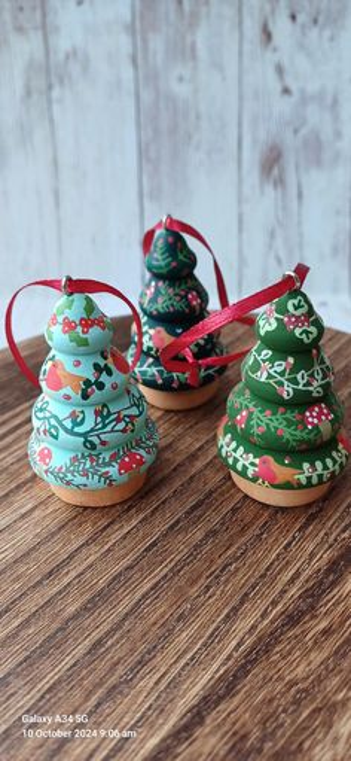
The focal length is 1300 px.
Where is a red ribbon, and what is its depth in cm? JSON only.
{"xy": [220, 322], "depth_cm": 35.0}
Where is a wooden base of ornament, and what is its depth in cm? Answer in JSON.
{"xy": [280, 493], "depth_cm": 35.1}
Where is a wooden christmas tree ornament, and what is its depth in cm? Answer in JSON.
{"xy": [87, 407], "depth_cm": 34.4}
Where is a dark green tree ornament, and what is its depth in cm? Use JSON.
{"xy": [170, 322], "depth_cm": 39.2}
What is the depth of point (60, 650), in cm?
31.3
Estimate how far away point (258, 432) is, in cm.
34.4
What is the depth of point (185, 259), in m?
0.39
